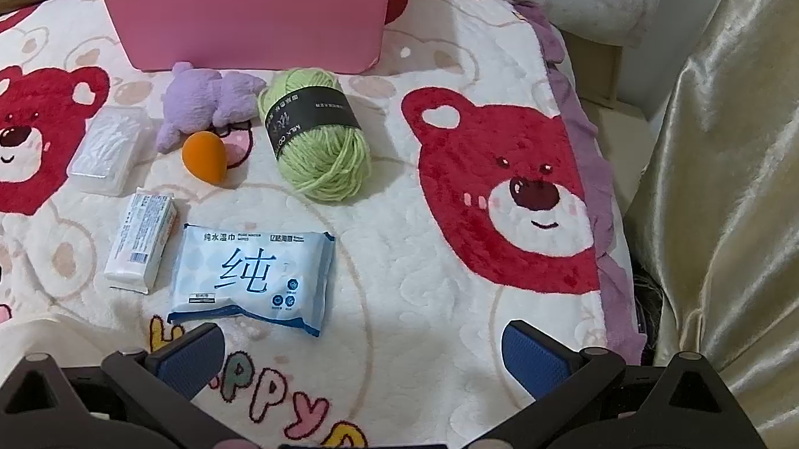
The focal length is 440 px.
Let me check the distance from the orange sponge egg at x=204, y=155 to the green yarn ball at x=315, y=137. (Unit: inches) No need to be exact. 4 inches
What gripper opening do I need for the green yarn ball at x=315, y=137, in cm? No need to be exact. 7 centimeters
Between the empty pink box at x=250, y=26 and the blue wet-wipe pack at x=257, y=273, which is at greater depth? the empty pink box
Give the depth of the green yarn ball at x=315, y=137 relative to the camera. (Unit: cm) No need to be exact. 31 centimeters
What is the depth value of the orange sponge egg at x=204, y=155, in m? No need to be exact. 0.34 meters
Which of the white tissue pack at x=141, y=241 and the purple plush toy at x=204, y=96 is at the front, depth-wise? the white tissue pack
